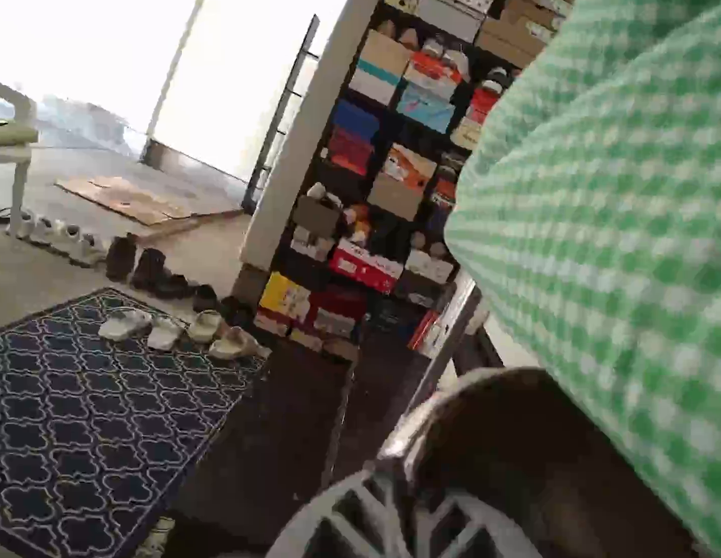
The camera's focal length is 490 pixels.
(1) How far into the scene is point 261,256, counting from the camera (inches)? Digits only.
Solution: 87.4
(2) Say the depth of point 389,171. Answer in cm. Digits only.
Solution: 195.6
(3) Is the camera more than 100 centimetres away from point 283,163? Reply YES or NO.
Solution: YES
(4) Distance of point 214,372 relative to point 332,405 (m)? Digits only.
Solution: 0.493
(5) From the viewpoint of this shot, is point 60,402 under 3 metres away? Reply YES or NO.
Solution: YES
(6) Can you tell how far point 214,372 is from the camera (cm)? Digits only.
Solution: 174.9
